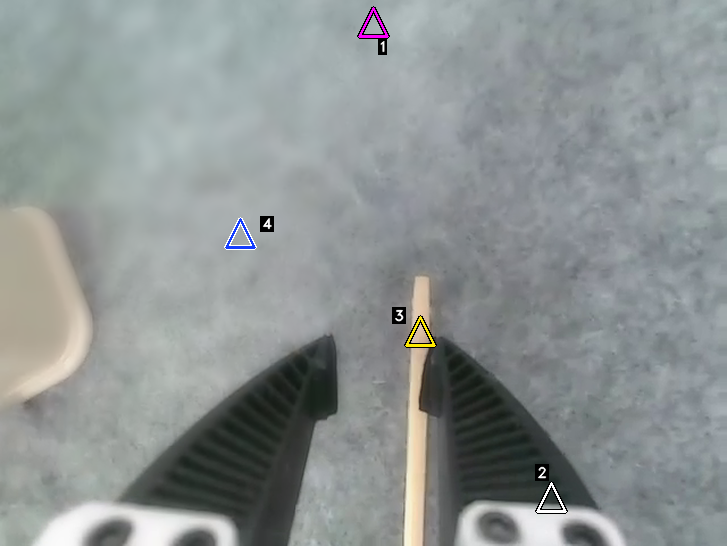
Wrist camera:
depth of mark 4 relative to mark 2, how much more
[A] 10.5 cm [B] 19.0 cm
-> [A] 10.5 cm
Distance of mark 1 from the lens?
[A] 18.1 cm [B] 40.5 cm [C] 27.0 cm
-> [A] 18.1 cm
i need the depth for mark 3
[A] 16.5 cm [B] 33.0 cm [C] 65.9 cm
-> [A] 16.5 cm
